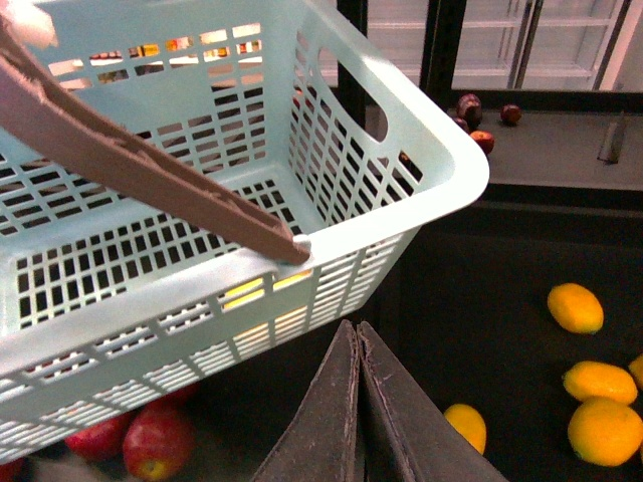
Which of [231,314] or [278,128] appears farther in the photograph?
[278,128]

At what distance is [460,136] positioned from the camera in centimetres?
22.5

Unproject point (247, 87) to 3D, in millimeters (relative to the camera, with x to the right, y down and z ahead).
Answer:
(-71, -151, 380)

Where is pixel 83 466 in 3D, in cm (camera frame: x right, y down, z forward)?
(-27.6, 25.6, 46.0)

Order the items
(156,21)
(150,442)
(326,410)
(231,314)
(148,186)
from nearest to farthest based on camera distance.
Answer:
(326,410)
(148,186)
(231,314)
(156,21)
(150,442)

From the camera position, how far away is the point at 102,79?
33.2 centimetres

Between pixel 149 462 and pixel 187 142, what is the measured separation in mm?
340

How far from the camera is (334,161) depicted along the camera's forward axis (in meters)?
0.354

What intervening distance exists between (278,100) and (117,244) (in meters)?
0.217

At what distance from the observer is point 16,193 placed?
35.3 cm

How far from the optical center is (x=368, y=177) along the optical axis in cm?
31.0

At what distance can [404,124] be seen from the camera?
24.8 cm

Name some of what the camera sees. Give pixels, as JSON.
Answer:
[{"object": "basket", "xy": [443, 181]}]

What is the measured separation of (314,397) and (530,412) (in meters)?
0.562

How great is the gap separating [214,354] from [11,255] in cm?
25.9

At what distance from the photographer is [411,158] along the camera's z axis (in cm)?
25.1

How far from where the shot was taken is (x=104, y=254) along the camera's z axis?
39.3 cm

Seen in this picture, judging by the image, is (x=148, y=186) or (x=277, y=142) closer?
(x=148, y=186)
